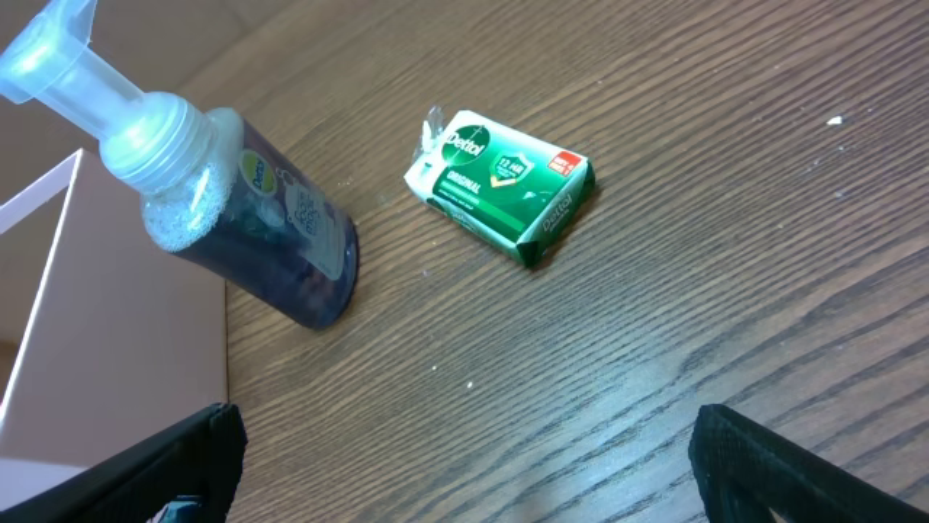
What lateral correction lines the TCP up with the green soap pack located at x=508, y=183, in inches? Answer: right by 0.9 inches
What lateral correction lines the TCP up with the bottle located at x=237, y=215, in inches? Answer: left by 3.8 inches
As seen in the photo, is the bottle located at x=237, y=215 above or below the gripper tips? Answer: above
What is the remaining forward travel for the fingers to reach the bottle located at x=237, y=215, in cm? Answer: approximately 12.0 centimetres
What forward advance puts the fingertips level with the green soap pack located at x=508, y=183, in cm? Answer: approximately 14.5 centimetres
